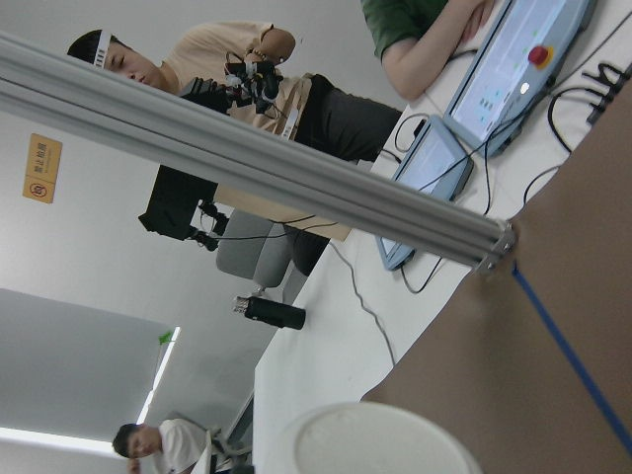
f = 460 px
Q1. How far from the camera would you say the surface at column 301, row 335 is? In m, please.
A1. ~1.427 m

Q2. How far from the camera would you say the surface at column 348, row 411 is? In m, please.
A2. ~0.258 m

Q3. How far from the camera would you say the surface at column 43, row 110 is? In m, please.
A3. ~0.409 m

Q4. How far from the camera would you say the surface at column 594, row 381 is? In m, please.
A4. ~0.425 m

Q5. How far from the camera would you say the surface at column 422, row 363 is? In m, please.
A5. ~0.668 m

